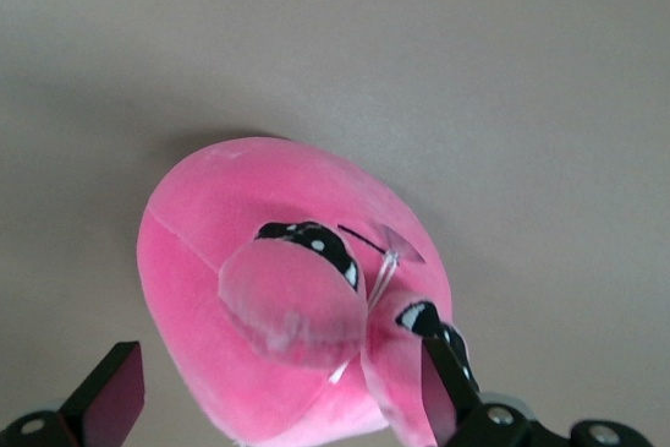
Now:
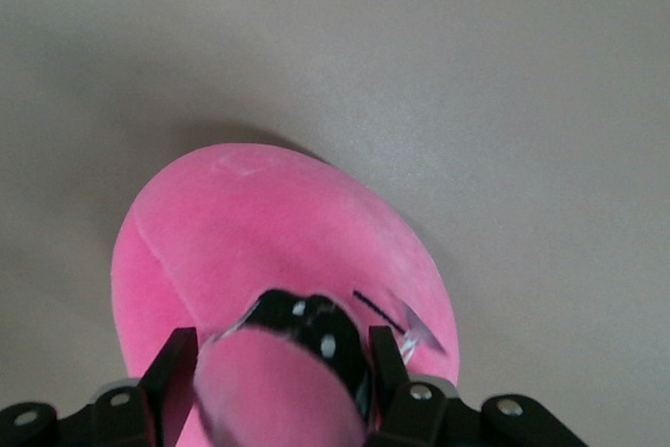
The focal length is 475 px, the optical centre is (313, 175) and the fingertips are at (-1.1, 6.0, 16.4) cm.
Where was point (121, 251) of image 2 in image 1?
[143, 240]
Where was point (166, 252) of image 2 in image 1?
[181, 226]
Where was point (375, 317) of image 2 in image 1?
[360, 243]
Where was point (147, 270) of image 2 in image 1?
[167, 245]
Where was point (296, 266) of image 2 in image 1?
[286, 211]
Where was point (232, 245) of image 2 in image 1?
[232, 206]
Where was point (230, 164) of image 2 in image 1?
[221, 153]
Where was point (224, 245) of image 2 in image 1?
[226, 208]
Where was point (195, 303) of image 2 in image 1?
[210, 256]
